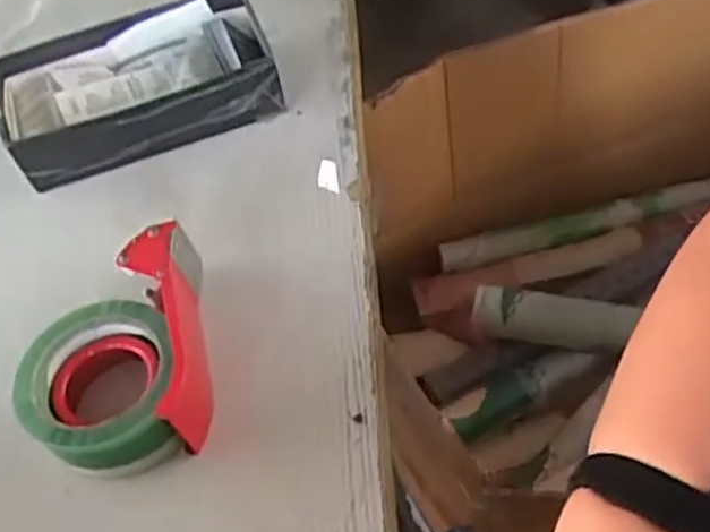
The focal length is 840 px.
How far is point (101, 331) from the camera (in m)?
0.515
